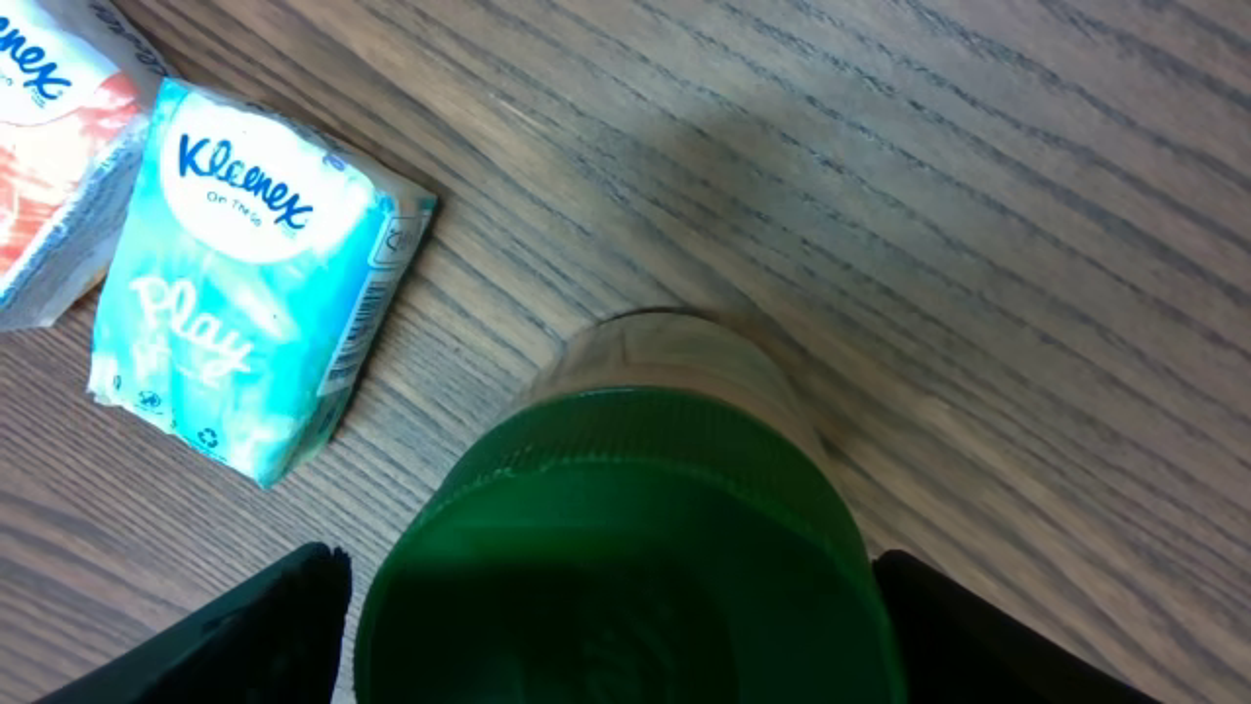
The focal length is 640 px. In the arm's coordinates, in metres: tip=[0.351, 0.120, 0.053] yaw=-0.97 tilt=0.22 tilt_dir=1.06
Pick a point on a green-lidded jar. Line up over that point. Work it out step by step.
Green-lidded jar: pixel (628, 564)
Where the gripper would land: (618, 582)
Offset right in the picture ~ 0.002 m
Offset up in the picture ~ 0.018 m
Picture right, in the arm's axes = (cos(yaw), sin(yaw)) = (cos(-0.97), sin(-0.97)) = (0.565, -0.825)
Picture up, in the arm's axes = (-sin(yaw), cos(yaw)) = (0.825, 0.565)
Move = offset right * picture right + offset up * picture up = 0.002 * (0.565, -0.825) + 0.018 * (0.825, 0.565) = (0.016, 0.009) m
New position = tip + move = (0.351, 0.120) + (0.016, 0.009) = (0.367, 0.129) m
Length of the move = sqrt(0.016**2 + 0.009**2) = 0.018 m
Lined up already (within 0.02 m)? 0.018 < 0.02, so yes
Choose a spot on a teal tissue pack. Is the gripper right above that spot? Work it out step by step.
Teal tissue pack: pixel (276, 225)
Where the gripper would land: (618, 582)
Offset right in the picture ~ -0.073 m
Offset up in the picture ~ 0.050 m
Picture right, in the arm's axes = (cos(yaw), sin(yaw)) = (cos(-0.97), sin(-0.97)) = (0.565, -0.825)
Picture up, in the arm's axes = (-sin(yaw), cos(yaw)) = (0.825, 0.565)
Move = offset right * picture right + offset up * picture up = -0.073 * (0.565, -0.825) + 0.050 * (0.825, 0.565) = (0.000, 0.088) m
New position = tip + move = (0.351, 0.120) + (0.000, 0.088) = (0.351, 0.208) m
Length of the move = sqrt(0.000**2 + 0.088**2) = 0.088 m
Lined up (within 0.02 m)? 0.088 >= 0.02, so no
